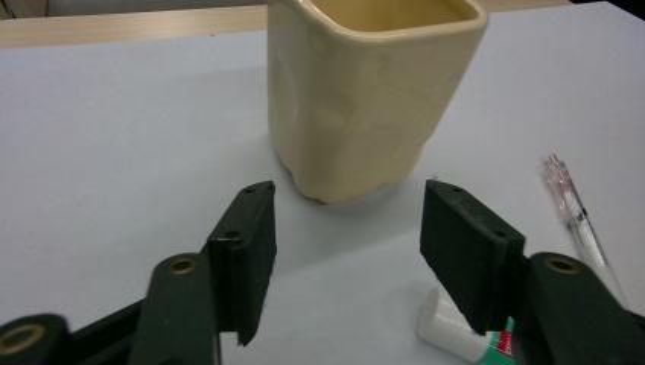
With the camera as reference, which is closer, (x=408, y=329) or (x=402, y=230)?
(x=408, y=329)

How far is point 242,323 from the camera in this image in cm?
7.3

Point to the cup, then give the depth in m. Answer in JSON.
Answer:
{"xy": [365, 92], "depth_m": 0.134}

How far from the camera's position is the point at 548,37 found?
16.30 inches

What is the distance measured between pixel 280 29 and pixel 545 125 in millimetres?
263

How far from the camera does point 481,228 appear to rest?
7.6 cm

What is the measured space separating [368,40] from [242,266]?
9.0cm

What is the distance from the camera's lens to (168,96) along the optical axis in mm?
248

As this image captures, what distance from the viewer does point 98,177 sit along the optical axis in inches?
7.70

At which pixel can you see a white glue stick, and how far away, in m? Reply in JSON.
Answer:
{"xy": [458, 336], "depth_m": 0.146}

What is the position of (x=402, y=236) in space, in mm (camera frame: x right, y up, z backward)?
(48, -32, -200)

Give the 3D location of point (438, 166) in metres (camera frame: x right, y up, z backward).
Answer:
(0.085, 0.012, -0.242)

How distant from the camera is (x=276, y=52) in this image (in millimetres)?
162

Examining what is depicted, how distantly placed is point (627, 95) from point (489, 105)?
0.178 metres

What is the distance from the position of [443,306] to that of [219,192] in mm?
138

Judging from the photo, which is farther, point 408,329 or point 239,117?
point 239,117

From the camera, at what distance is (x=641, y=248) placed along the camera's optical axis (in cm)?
21.9

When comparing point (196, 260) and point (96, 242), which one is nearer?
point (196, 260)

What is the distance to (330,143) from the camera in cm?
15.7
